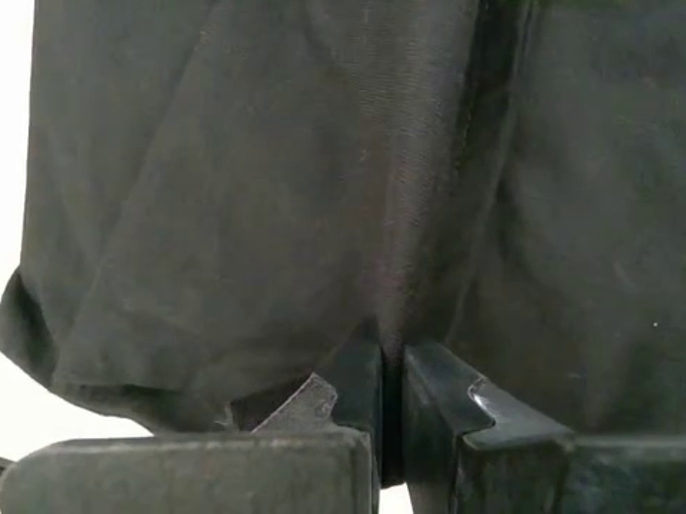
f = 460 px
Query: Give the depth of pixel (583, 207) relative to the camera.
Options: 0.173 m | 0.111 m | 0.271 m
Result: 0.111 m
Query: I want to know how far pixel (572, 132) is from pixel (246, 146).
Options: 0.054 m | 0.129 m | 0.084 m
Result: 0.084 m
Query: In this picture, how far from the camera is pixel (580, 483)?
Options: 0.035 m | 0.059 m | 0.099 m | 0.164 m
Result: 0.035 m
